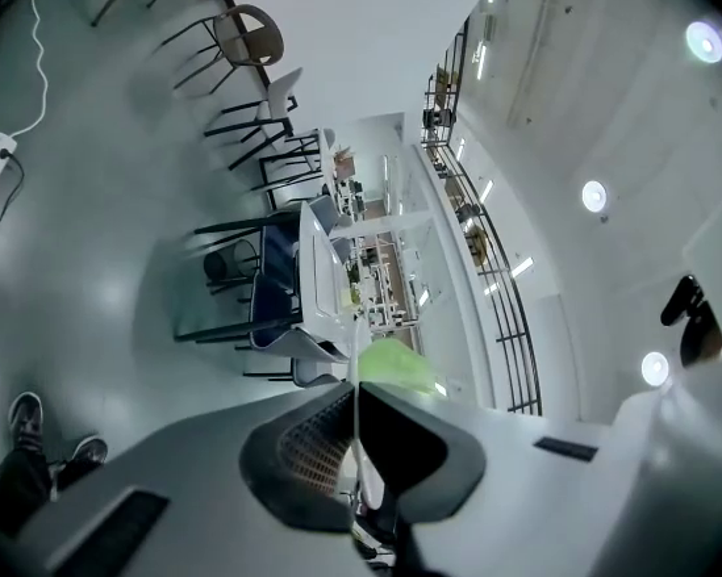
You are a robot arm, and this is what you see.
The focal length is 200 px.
[request] How far into the scene is the point at column 254, row 166, counting from the camera? Tell me briefly.
[reply] 1.70 m, roughly.
[request] Depth of the point at column 443, row 126 from the viewer? Tell me briefly.
[reply] Roughly 4.17 m.
[request] quick q: the point at column 395, row 274 farther from cam than the point at column 261, row 159? Write 1 for yes and 0 for no.
[reply] 1
[request] If you stretched a string from the point at column 254, row 166 straight to the point at column 443, row 126, how long would it be? Tell me briefly.
[reply] ~5.11 m
[request] Is the point at column 339, row 246 at less than 4 m from the camera? Write 1 for yes and 0 for no.
[reply] 1
[request] In this picture, how far from the camera is the point at column 240, row 128? Answer in a sentence.
[reply] It's about 1.03 m away.
[request] In this picture, how far from the camera is the point at column 429, row 218? Answer in a sentence.
[reply] It's about 3.95 m away.
